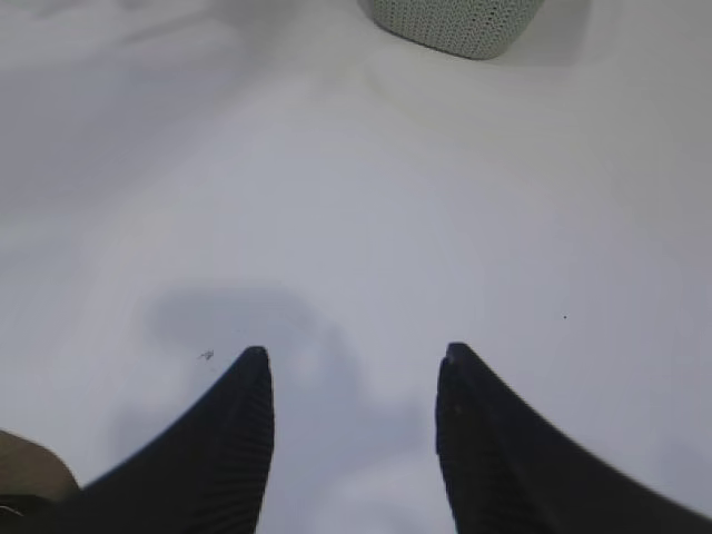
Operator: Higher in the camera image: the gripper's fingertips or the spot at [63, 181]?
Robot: the spot at [63, 181]
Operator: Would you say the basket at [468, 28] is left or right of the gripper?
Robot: right
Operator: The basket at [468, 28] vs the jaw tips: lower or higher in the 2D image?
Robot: higher
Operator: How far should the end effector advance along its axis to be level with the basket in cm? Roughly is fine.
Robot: 35
